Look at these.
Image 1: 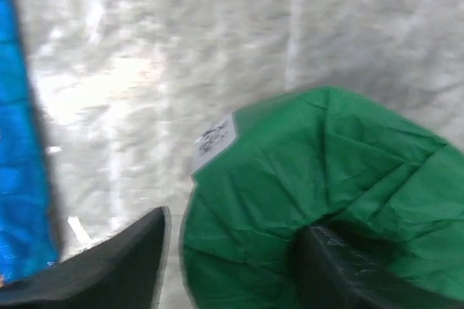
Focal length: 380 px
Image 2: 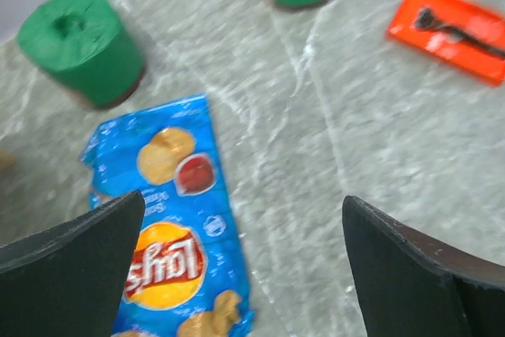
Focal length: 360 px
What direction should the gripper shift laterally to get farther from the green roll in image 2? Right.
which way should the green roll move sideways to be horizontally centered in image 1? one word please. Left.
